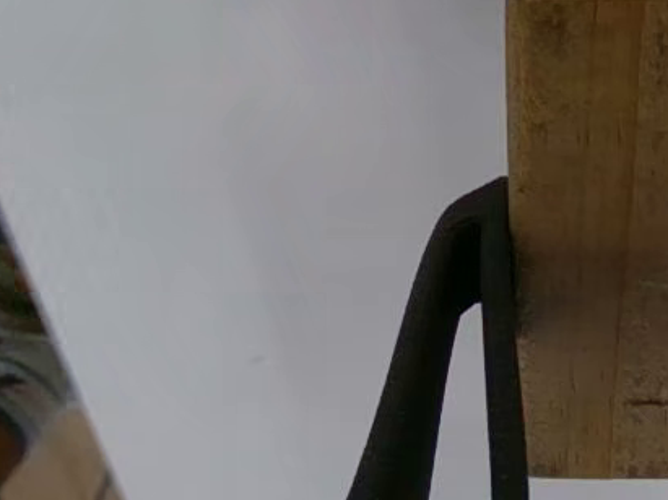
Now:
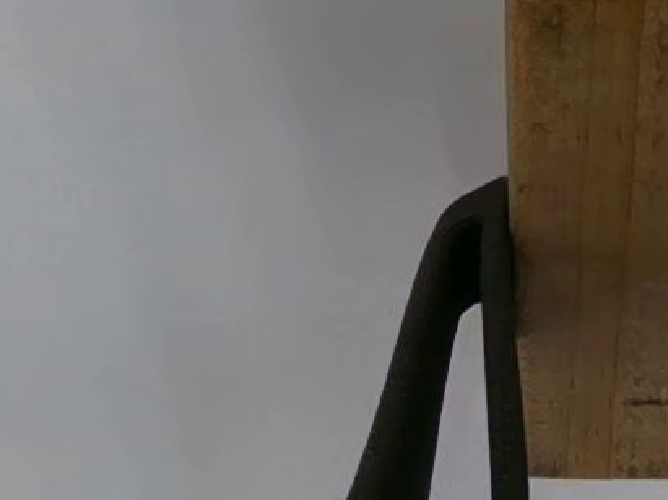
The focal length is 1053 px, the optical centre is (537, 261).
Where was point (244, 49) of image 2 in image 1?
out of view
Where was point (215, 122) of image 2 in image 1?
out of view
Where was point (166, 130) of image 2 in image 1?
out of view
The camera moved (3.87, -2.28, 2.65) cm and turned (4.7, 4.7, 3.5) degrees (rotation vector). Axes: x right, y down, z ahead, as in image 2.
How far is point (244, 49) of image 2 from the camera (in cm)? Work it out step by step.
Match in image 1: out of view, so can't triangulate
Estimated depth ≈ 18.0 cm
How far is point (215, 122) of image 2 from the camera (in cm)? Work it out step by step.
Match in image 1: out of view, so can't triangulate
Estimated depth ≈ 18.5 cm
